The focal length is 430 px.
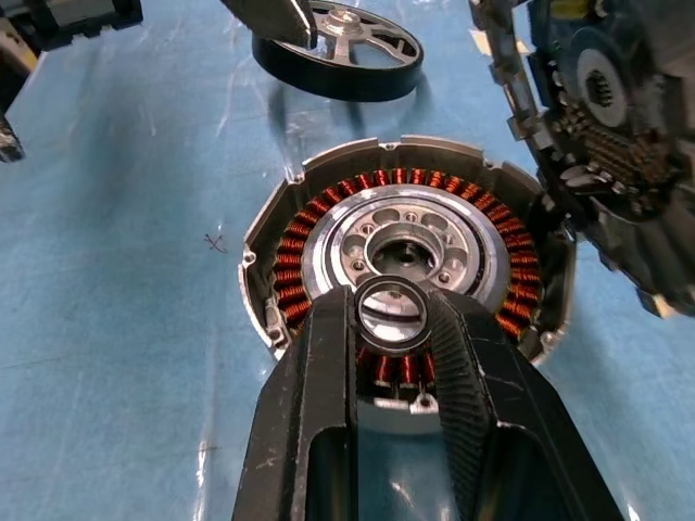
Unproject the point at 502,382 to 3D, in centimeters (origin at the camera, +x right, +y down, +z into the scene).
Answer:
(2.4, 1.8, 6.5)

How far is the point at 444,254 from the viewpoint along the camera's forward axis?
12.3 centimetres

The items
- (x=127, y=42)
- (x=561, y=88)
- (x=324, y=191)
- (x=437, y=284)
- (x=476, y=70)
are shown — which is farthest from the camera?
(x=127, y=42)

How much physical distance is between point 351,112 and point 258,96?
0.168ft

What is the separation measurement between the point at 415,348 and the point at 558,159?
6.3cm

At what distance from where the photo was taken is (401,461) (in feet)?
0.383

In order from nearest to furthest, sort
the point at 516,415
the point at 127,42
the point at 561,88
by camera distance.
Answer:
1. the point at 516,415
2. the point at 561,88
3. the point at 127,42

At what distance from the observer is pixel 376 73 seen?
7.24 inches

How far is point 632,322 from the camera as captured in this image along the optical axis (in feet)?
0.445

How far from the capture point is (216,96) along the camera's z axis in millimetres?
224

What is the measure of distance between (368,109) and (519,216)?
105 mm

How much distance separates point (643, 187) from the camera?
0.265 feet

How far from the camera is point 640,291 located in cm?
9.1

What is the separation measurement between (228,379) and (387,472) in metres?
0.055

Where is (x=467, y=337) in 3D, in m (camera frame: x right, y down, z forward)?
(0.022, 0.013, 0.075)

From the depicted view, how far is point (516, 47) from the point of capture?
4.20 inches

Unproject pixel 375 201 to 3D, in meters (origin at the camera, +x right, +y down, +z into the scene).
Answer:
(0.010, -0.020, 0.137)

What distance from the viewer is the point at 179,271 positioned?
15.9cm

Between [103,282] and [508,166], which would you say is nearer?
[508,166]

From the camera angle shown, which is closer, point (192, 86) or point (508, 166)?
point (508, 166)

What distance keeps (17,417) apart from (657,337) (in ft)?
0.658

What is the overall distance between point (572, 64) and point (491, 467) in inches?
3.13
